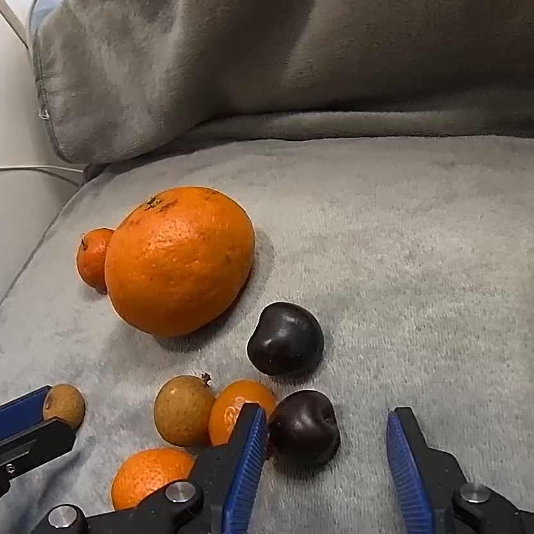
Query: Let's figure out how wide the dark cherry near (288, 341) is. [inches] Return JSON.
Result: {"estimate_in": 1.0}
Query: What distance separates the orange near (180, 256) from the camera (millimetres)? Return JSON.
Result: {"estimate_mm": 150}
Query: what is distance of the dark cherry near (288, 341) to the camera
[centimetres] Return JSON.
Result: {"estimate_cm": 13.8}
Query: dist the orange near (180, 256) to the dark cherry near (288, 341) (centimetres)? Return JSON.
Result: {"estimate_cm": 5.6}
